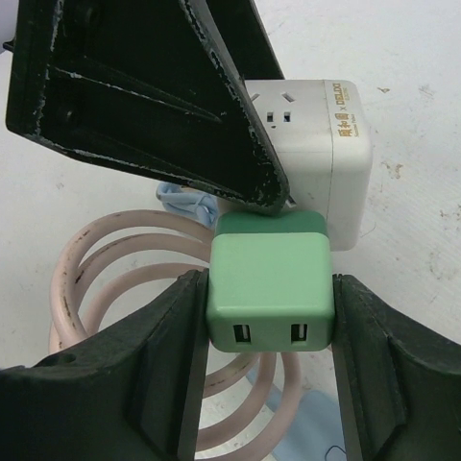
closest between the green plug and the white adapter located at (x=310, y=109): green plug
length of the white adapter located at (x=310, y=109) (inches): 3
